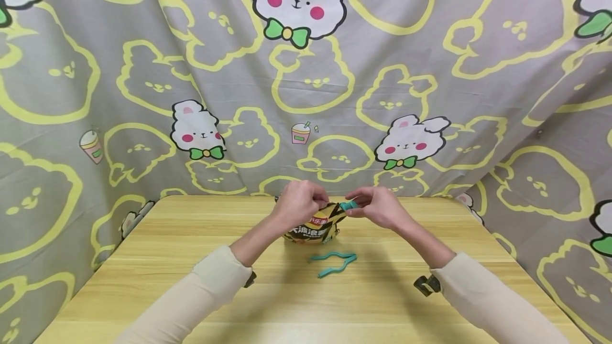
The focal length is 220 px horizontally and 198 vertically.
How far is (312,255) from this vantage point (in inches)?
21.69

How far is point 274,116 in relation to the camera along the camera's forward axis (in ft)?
1.990

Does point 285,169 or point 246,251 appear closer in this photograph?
point 246,251

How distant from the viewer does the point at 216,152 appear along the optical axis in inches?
25.87

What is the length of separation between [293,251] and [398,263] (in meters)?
0.257

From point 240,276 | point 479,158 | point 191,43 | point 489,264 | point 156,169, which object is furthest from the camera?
point 156,169

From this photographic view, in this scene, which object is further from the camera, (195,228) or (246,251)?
(195,228)

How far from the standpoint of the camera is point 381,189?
1.391 feet

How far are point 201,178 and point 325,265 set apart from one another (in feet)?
1.576

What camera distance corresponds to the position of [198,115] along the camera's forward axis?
59.2 centimetres

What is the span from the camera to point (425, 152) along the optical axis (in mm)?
669

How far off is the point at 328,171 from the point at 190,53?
48.6cm

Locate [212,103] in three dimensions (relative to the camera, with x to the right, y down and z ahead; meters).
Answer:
(-0.226, -0.186, 0.539)

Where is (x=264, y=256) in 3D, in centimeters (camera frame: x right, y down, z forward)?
(-10.2, 23.3, 55.4)

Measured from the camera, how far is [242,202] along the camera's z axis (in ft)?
2.359

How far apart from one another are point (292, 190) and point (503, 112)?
54.5 centimetres

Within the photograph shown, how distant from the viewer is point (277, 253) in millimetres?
557

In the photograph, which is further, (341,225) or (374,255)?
(341,225)

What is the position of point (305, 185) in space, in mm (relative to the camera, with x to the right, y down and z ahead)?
(-2, 25, 398)

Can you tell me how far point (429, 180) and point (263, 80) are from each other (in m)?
0.592

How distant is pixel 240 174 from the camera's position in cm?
69.7

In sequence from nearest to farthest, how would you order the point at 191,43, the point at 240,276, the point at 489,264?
the point at 240,276 → the point at 191,43 → the point at 489,264

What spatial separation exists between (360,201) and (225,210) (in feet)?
1.379
